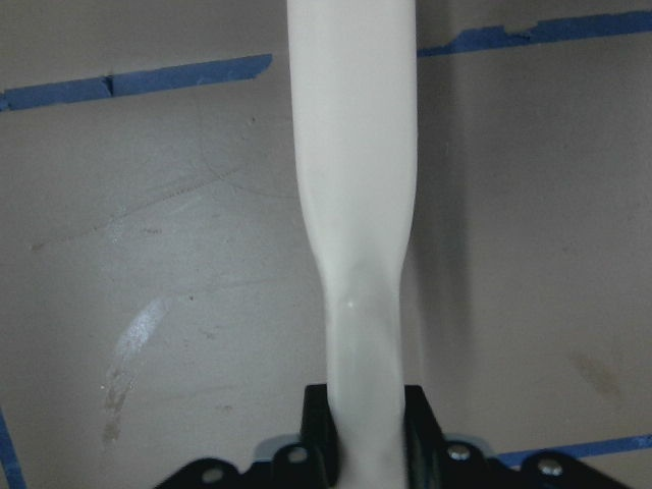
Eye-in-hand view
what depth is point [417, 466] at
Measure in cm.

Close to 13.3 cm.

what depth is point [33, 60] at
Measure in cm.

Close to 22.3 cm.

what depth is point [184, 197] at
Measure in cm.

Close to 24.0 cm.

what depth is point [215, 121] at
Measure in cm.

Close to 23.1 cm.

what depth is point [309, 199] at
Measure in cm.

Close to 15.0 cm.

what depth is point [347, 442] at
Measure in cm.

Close to 14.3 cm.

